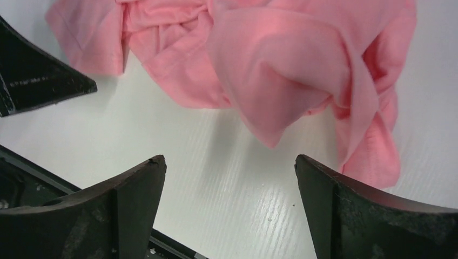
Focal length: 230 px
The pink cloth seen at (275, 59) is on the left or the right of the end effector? Right
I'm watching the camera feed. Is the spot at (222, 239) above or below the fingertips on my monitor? Below
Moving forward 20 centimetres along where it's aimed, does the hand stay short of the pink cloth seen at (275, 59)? No
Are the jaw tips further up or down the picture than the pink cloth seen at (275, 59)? Down
